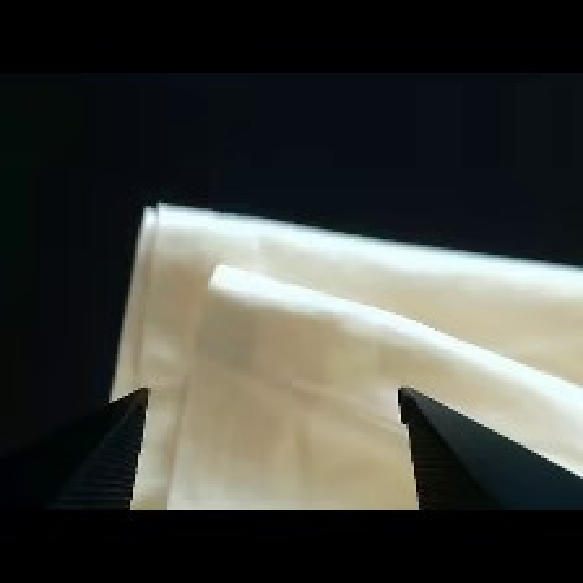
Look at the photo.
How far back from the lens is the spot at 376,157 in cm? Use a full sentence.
The spot at 376,157 appears at a camera distance of 23.1 centimetres.
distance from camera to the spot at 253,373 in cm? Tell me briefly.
The spot at 253,373 sits 23.1 centimetres from the camera.
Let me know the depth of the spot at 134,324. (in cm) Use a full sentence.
The range from the camera to the spot at 134,324 is 23.3 centimetres.
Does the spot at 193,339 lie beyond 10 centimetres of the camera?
yes
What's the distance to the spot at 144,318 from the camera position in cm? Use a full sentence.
Seen from the camera, the spot at 144,318 lies at a depth of 23.3 centimetres.
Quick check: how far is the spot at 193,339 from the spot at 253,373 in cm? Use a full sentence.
The actual distance between the spot at 193,339 and the spot at 253,373 is close to 2.6 centimetres.
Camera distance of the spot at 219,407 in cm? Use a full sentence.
The spot at 219,407 appears at a camera distance of 23.4 centimetres.
